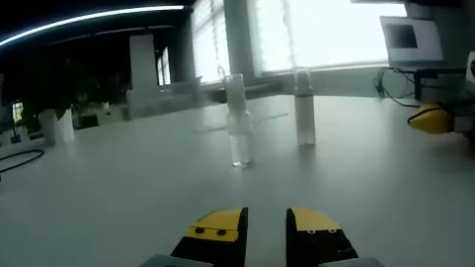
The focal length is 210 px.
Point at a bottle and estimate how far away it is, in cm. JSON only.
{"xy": [304, 102], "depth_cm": 31.9}
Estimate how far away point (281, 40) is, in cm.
200.3
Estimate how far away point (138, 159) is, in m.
0.340
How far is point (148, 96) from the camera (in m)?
1.099
